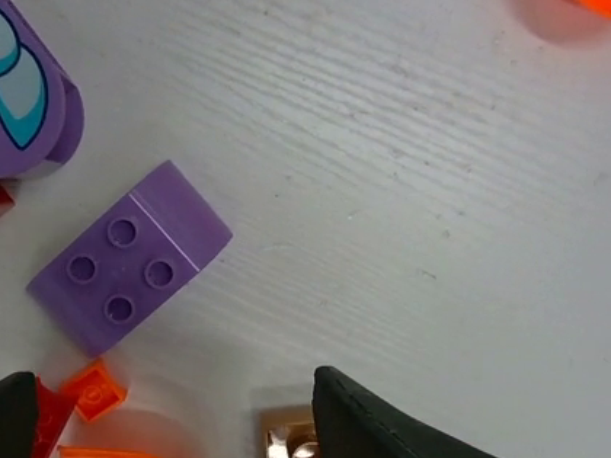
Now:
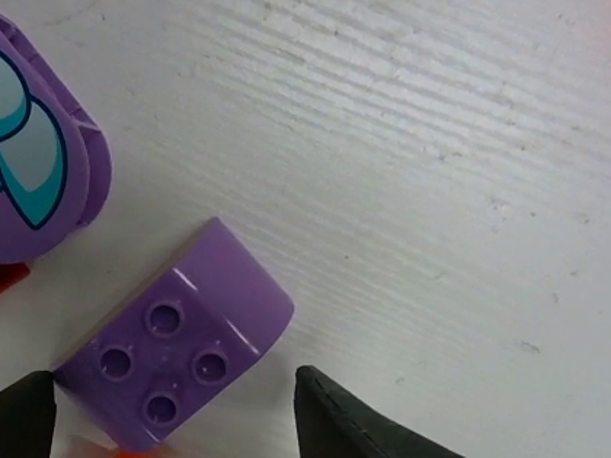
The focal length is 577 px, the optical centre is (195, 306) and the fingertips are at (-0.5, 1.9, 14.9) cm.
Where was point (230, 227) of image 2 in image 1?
[180, 168]
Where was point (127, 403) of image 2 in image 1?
[91, 303]
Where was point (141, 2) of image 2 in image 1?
out of view
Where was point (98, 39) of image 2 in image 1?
[75, 12]
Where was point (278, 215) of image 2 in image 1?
[219, 161]
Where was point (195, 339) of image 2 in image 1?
[148, 250]
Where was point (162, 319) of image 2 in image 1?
[121, 231]
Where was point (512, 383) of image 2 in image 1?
[415, 306]
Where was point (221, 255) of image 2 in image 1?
[172, 187]
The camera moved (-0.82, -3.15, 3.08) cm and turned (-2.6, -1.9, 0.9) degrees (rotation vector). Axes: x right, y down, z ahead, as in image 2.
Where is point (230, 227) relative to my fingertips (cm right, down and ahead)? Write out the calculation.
Match in image 1: (180, 168)
Lens distortion: small
Corrected for the turn = (180, 168) rotated by (2.6, 1.9, -0.9) degrees = (197, 140)
Disparity in y = 140 - 227 = -87 px
Pixels from centre = 140 - 306 = -166 px
Depth = (focal length · move down - pixels from centre · move ahead) / disparity = (577 · (-3.15) - (-166) · 3.08) / (-87) = (-1817.55 - (-511.28)) / (-87) = -1306.27 / (-87) = 15.0 cm
Right of the camera = (x - centre x) · depth / focal length = (230 - 195) · 15.0 / 577 = 0.9 cm
Down from the camera = (y - centre y) · depth / focal length = (227 - 306) · 15.0 / 577 = -2.1 cm
Offset = (right, down, depth) - fingertips = (0.9, -2.1, 15.0) - (-0.5, 1.9, 14.9) = (1.4, -4.0, 0.1) cm
Would the fingertips close on that exact spot? no
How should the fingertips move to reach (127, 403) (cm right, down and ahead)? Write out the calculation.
Match in image 1: (91, 303)
Lens distortion: small
Corrected for the turn = (91, 303) rotated by (2.6, 1.9, -0.9) degrees = (110, 278)
Disparity in y = 278 - 403 = -125 px
Pixels from centre = 278 - 306 = -28 px
Depth = (focal length · move down - pixels from centre · move ahead) / disparity = (577 · (-3.15) - (-28) · 3.08) / (-125) = (-1817.55 - (-86.24)) / (-125) = -1731.31 / (-125) = 13.9 cm
Right of the camera = (x - centre x) · depth / focal length = (127 - 195) · 13.9 / 577 = -1.6 cm
Down from the camera = (y - centre y) · depth / focal length = (403 - 306) · 13.9 / 577 = 2.3 cm
Offset = (right, down, depth) - fingertips = (-1.6, 2.3, 13.9) - (-0.5, 1.9, 14.9) = (-1.1, 0.4, -1.0) cm
Would the fingertips close on that exact spot? yes
